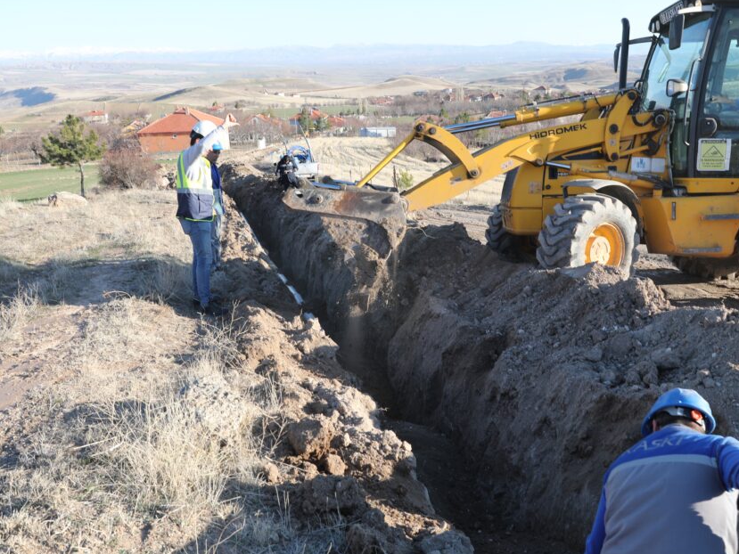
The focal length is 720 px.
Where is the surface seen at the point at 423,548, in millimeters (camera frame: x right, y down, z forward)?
(310, 1544, 4059)

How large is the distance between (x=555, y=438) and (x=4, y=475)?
3.70 m

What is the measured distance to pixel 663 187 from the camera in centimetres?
750

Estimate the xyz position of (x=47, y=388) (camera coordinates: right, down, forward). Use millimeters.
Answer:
(-2540, 884, 5728)

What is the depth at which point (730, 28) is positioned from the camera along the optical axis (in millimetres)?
6909

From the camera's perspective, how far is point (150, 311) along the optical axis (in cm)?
794

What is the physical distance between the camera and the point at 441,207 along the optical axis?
20.9m

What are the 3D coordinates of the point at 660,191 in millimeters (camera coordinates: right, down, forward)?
(3077, -898, 7473)

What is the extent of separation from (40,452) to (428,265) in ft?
18.7

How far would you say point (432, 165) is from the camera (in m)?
38.1

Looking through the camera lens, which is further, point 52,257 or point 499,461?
point 52,257

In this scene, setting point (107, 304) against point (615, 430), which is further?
point (107, 304)

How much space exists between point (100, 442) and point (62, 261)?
7021 mm

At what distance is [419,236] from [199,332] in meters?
3.46

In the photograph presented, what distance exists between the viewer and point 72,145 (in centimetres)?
3886

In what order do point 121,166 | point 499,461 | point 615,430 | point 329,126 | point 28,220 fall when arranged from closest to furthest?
1. point 615,430
2. point 499,461
3. point 28,220
4. point 121,166
5. point 329,126

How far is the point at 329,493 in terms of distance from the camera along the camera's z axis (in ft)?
13.9

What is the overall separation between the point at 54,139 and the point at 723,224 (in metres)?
37.8

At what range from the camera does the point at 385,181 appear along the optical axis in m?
27.4

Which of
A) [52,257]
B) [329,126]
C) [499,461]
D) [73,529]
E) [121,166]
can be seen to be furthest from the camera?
[329,126]

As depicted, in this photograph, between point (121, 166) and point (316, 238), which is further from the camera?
point (121, 166)

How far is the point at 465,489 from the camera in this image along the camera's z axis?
227 inches

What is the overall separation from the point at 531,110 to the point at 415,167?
28.4m
